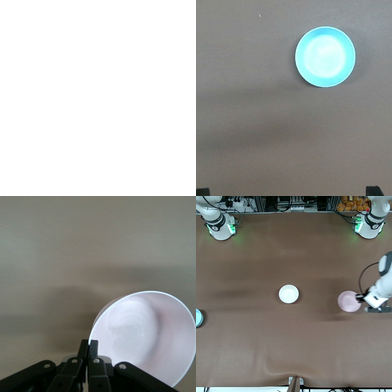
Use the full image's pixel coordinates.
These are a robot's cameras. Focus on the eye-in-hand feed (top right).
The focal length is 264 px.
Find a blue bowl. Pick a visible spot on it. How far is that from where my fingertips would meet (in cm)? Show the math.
Where the fingertips would meet: at (288, 191), depth ~ 16.4 cm
Blue bowl: at (325, 56), depth ~ 56.5 cm
Ahead = object depth - fingertip depth = 56.5 - 16.4 = 40.1 cm
Right of the fingertips ~ 5.2 cm
Down from the fingertips ~ -14.3 cm
Distance = sqrt(ahead**2 + right**2 + down**2) = sqrt(40.1**2 + 5.2**2 + (-14.3)**2) = 42.9 cm
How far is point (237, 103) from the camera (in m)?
0.590
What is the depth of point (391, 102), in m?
0.578
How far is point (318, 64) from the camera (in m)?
0.568
